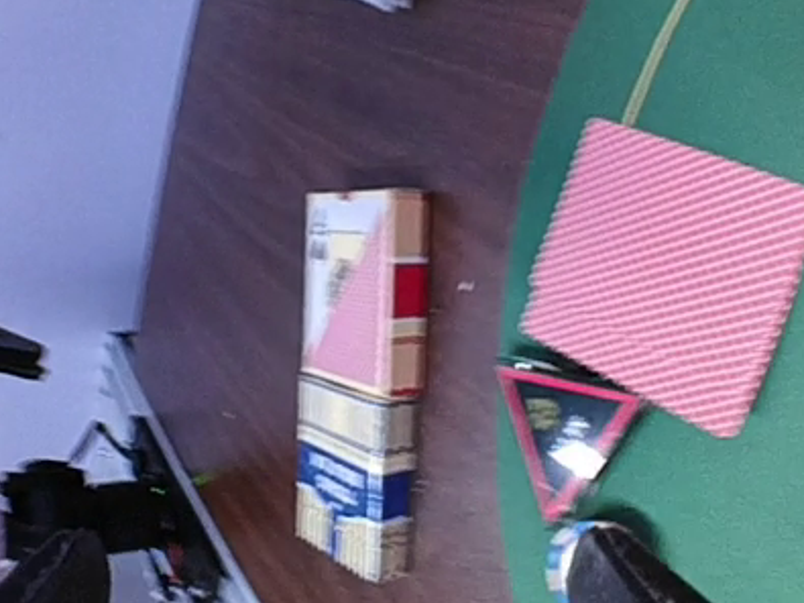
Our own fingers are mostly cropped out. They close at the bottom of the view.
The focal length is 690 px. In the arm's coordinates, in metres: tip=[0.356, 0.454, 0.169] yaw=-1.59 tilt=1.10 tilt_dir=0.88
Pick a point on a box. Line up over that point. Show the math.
Box: at (365, 261)
Where the gripper would land: (757, 432)
Offset right in the image ≈ -0.166 m
Offset up in the image ≈ 0.068 m
Image right, in the arm's axes = (cos(yaw), sin(yaw)) = (cos(-1.59), sin(-1.59)) = (-0.019, -1.000)
Image up, in the arm's axes = (-sin(yaw), cos(yaw)) = (1.000, -0.019)
Move = offset right · image right + offset up · image up = -0.166 · (-0.019, -1.000) + 0.068 · (1.000, -0.019) = (0.071, 0.165) m
New position = tip + move = (0.356, 0.454) + (0.071, 0.165) = (0.427, 0.619) m
Distance to move = √(0.071² + 0.165²) = 0.180 m
Lined up to begin with (within 0.02 m)? 0.180 ≥ 0.02, so no
